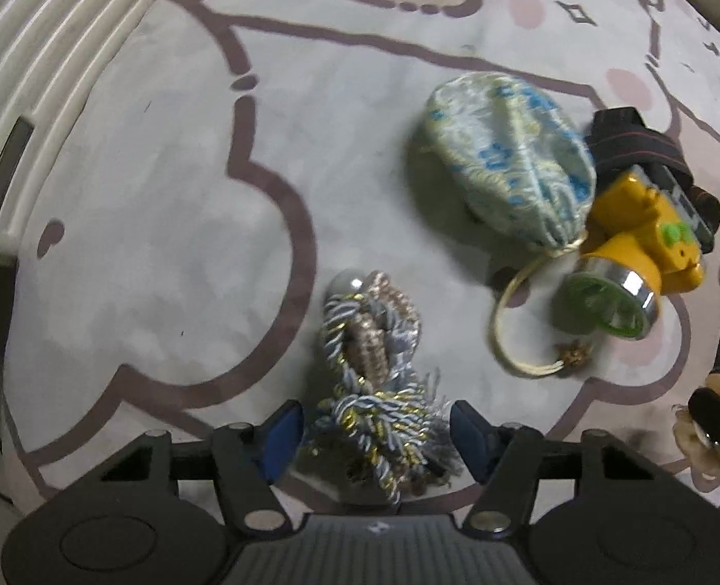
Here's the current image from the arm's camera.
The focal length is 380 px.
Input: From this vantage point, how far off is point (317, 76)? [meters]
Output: 0.183 meters.
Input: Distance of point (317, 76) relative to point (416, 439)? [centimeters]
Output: I'd say 18.4 centimeters.
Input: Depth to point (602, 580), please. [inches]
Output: Roughly 1.4 inches from the viewpoint.
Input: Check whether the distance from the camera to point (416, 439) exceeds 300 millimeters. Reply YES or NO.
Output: NO
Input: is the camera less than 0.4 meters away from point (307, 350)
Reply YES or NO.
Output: YES
